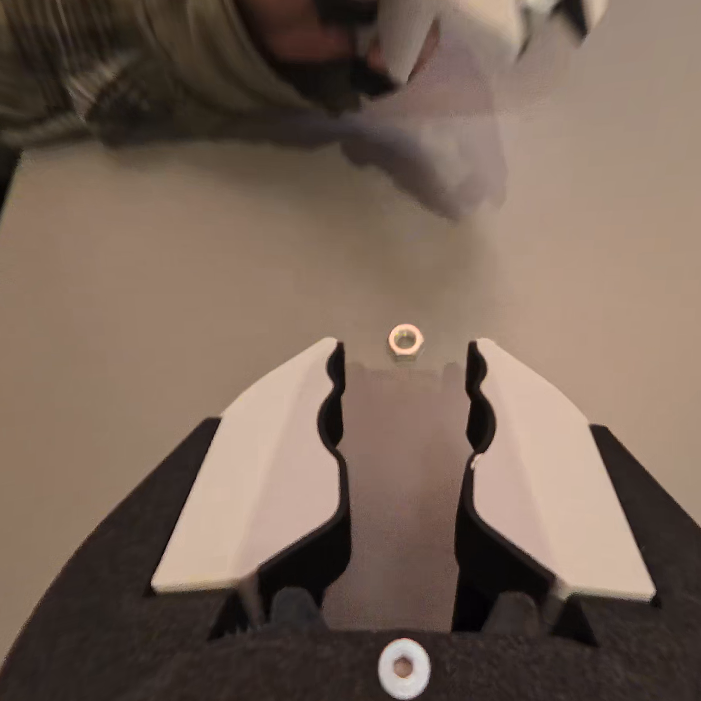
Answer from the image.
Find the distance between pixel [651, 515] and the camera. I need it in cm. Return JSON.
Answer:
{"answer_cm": 6.4}
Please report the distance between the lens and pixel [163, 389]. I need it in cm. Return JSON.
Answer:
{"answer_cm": 23.1}
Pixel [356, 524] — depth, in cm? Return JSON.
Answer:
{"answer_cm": 18.6}
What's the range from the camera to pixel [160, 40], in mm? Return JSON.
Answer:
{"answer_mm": 251}
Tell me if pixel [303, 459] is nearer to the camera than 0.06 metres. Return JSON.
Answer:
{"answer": false}
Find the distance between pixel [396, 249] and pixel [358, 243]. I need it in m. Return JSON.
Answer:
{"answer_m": 0.022}
